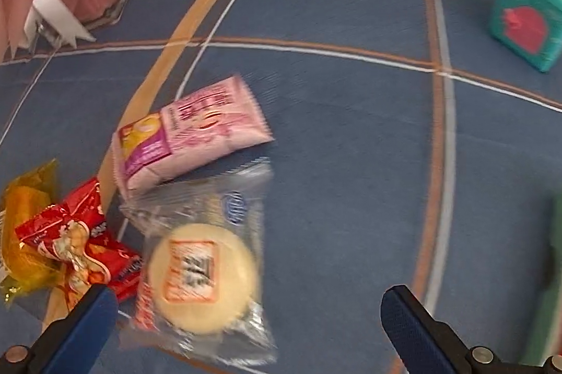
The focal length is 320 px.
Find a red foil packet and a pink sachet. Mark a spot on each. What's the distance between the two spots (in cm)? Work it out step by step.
Red foil packet: pixel (79, 244), depth: about 16.4 cm
Pink sachet: pixel (188, 134), depth: about 18.4 cm
Offset in the image plane: about 8.8 cm
Depth offset = 18.4 - 16.4 = 2.0 cm
Straight-line distance = sqrt(offset in the image plane^2 + depth offset^2) = sqrt(8.8^2 + 2.0^2) = 9.0 cm
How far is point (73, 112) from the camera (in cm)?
26.9
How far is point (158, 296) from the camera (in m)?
0.139
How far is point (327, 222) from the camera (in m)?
0.179
